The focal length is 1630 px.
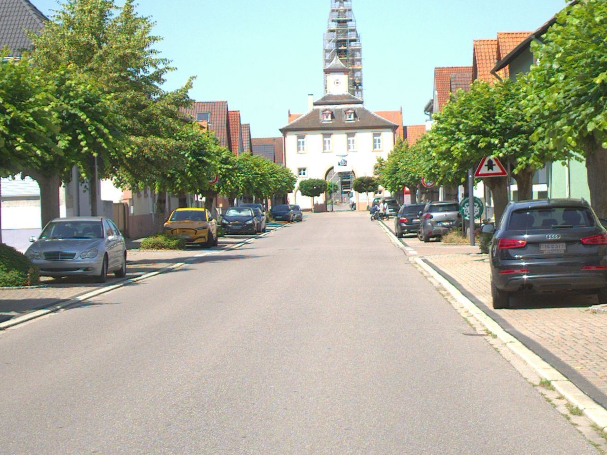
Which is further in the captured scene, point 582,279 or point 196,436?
point 582,279

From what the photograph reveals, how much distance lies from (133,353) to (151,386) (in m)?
3.75

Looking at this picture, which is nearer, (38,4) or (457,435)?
(457,435)

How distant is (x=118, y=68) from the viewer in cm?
4507

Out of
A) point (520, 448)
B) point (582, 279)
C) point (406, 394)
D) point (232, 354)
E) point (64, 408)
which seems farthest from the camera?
point (582, 279)

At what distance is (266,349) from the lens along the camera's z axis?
17438 millimetres

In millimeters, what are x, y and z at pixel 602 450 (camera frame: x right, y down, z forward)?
(1924, 1427, 10473)

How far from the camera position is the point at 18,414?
40.2ft

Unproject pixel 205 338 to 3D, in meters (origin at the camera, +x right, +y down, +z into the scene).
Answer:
(-1.15, 1.29, 19.17)

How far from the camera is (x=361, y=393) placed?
43.3ft

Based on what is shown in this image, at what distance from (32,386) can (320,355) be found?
350 cm

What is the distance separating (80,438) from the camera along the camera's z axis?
10.6m

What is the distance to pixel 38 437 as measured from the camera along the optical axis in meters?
10.7

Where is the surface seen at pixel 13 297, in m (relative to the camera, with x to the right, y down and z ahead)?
(-5.21, 1.25, 29.30)

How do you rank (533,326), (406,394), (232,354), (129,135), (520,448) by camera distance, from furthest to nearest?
(129,135) > (533,326) > (232,354) > (406,394) > (520,448)

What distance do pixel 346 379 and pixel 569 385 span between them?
1954mm

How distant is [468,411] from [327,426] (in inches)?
50.6

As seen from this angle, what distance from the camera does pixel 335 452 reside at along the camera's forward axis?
10.0 m

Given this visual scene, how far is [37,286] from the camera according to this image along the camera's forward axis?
3214cm

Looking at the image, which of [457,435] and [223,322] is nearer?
[457,435]

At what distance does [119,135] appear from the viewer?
39.7m

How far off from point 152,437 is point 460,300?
16.5 meters

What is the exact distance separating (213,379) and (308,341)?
430 cm
